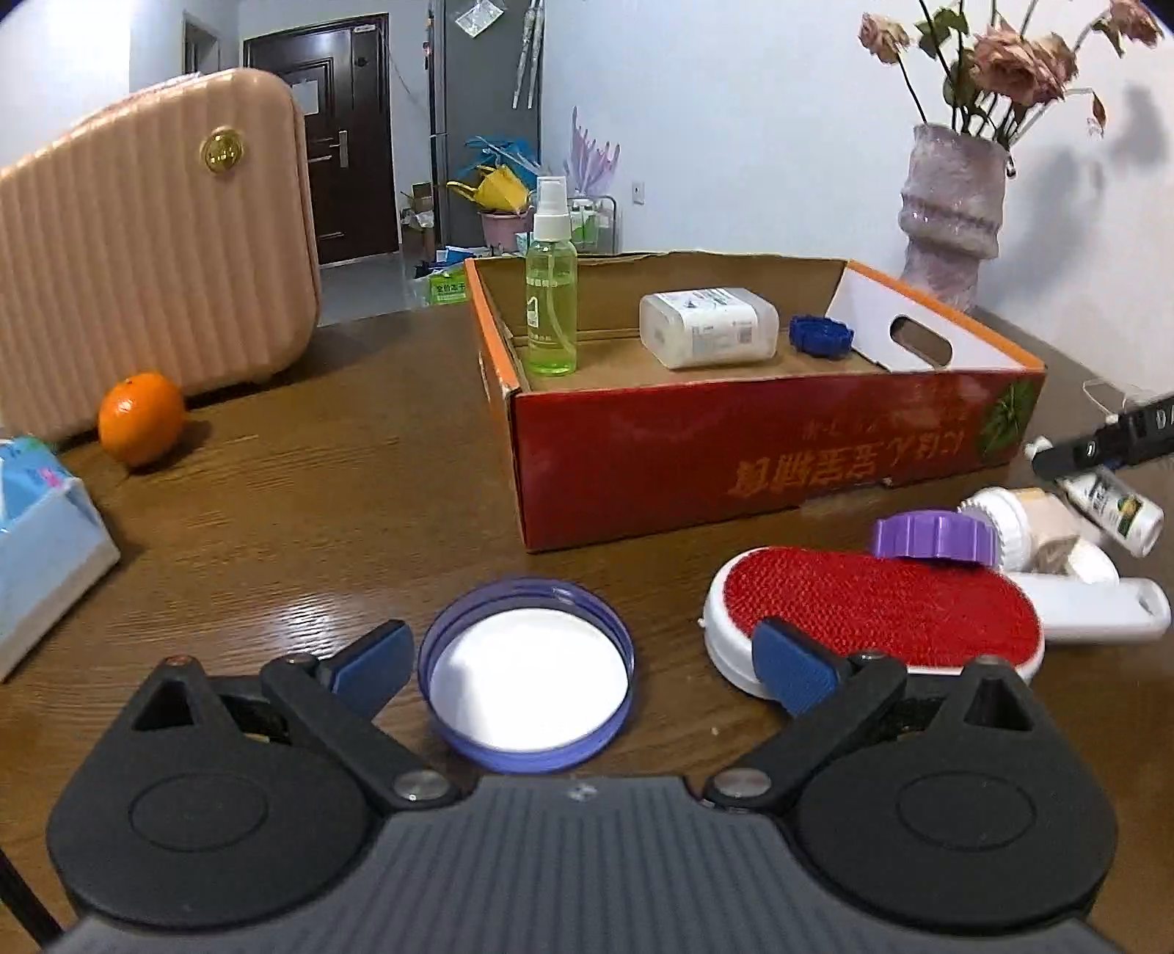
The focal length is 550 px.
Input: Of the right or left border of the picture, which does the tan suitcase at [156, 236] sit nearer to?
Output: left
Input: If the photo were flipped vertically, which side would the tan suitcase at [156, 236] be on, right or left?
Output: left
